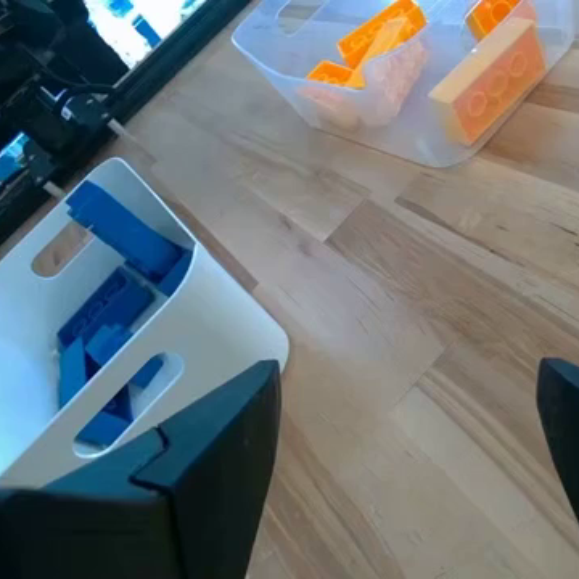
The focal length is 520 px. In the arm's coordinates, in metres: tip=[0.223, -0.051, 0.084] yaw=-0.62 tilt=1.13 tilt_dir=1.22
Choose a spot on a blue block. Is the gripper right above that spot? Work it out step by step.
Blue block: at (100, 214)
Where the gripper would land: (542, 511)
Gap right in the image ≈ -0.203 m
Gap up in the image ≈ 0.182 m
Image right, in the arm's axes = (cos(yaw), sin(yaw)) = (cos(-0.62), sin(-0.62)) = (0.814, -0.581)
Image up, in the arm's axes = (-sin(yaw), cos(yaw)) = (0.581, 0.814)
Move = gap right × image right + gap up × image up = -0.203 × (0.814, -0.581) + 0.182 × (0.581, 0.814) = (-0.060, 0.266) m
New position = tip + move = (0.223, -0.051) + (-0.060, 0.266) = (0.163, 0.215) m
Distance to move = √((-0.060)² + 0.266²) = 0.273 m
Lined up (within 0.02 m)? 0.273 ≥ 0.02, so no
